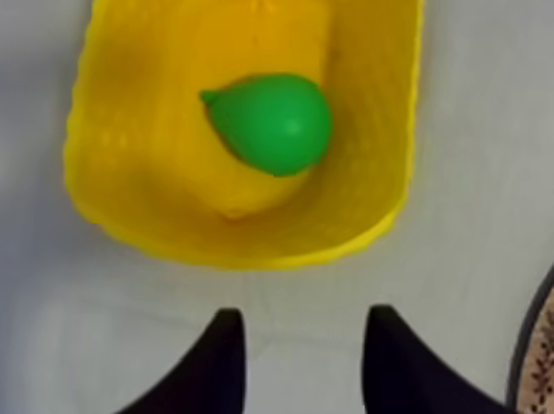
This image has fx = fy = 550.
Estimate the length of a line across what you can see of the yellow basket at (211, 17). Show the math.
True size: about 19.1 cm
Edges: (71, 109), (413, 109)
Size in the image = 413 - 71 = 342 px
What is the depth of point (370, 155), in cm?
34.0
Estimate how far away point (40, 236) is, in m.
0.39
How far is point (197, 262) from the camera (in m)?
0.28
